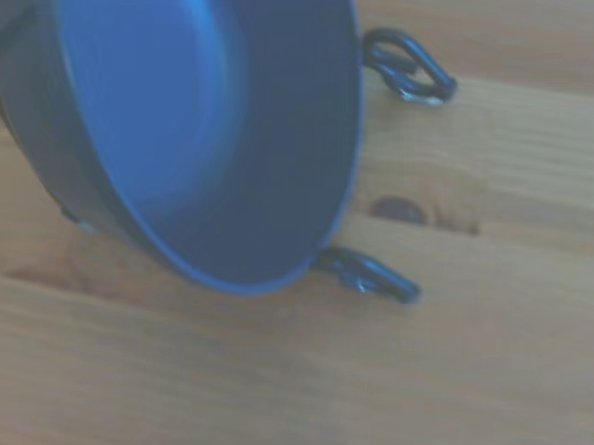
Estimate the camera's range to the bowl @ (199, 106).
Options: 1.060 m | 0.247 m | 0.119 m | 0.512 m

0.247 m

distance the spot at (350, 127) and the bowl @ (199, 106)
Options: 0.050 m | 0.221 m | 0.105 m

0.050 m

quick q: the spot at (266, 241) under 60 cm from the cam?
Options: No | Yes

Yes

